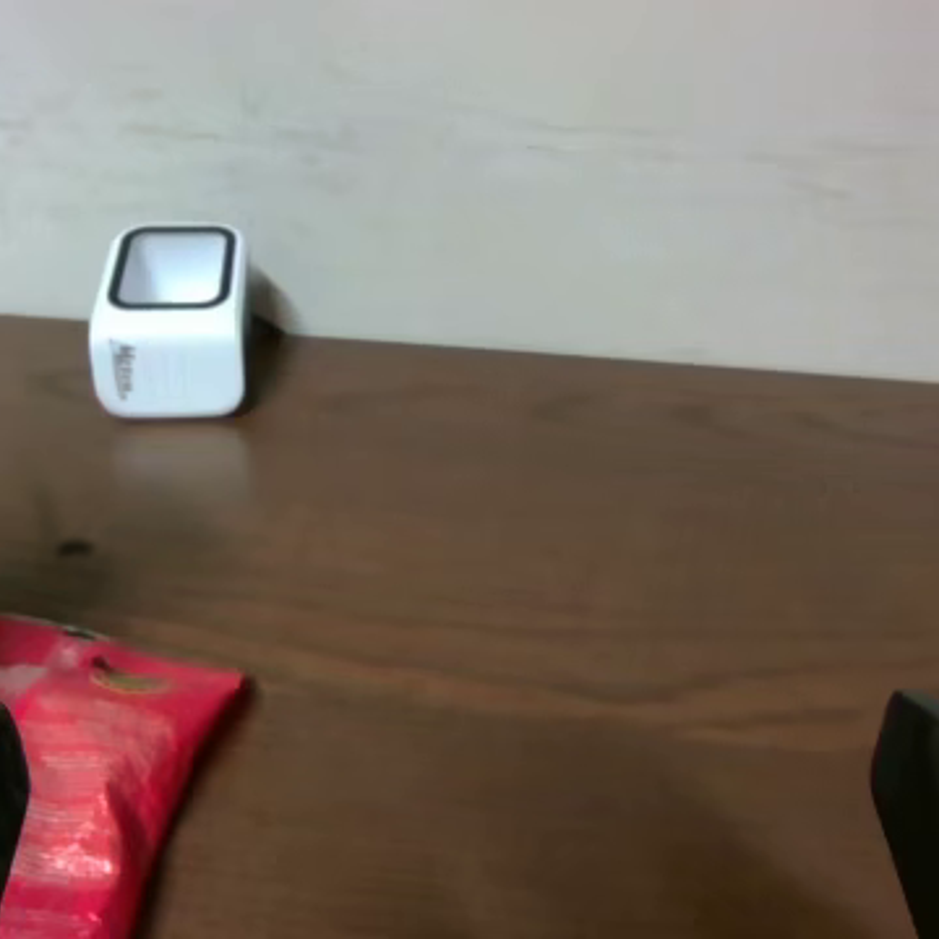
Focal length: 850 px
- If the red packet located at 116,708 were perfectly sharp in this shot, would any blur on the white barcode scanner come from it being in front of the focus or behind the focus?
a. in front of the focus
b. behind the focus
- b
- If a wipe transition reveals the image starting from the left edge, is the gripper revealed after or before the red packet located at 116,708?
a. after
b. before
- a
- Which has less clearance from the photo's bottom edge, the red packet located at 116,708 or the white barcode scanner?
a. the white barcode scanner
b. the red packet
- b
